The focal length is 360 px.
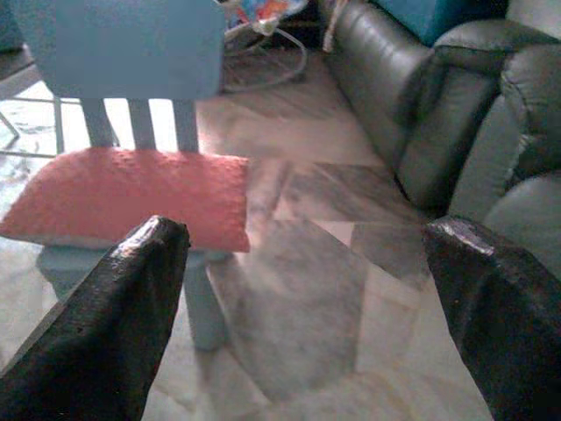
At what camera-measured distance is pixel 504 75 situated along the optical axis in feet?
2.230

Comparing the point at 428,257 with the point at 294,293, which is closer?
the point at 428,257

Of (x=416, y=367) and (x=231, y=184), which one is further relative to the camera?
(x=416, y=367)

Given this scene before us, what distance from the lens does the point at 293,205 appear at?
1.106 meters

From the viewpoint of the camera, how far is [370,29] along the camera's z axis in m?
1.210

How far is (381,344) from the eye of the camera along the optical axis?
811mm

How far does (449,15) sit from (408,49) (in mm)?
124

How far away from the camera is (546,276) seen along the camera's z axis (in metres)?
0.067

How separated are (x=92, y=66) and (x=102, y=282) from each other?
2.278 ft

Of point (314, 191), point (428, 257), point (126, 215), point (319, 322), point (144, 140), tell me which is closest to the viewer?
point (428, 257)

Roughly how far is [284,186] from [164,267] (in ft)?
3.578

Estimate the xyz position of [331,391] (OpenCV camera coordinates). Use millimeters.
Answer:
(105, 381, 732)

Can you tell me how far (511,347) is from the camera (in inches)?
2.67

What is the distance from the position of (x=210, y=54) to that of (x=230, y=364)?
0.622m

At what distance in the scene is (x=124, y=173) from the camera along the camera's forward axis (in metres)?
0.636

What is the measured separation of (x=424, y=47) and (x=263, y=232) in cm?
66.2

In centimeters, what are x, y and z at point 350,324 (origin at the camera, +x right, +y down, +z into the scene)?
(16.3, 27.9, 83.9)

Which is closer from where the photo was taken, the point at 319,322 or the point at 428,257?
the point at 428,257

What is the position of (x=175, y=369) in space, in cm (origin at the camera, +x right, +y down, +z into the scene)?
(-22.1, 34.3, 74.6)

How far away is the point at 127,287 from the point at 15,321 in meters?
0.960

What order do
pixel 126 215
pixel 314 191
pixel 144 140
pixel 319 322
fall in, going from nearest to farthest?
pixel 126 215, pixel 144 140, pixel 319 322, pixel 314 191

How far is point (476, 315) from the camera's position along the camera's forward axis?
0.078m

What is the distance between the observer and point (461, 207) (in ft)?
2.811
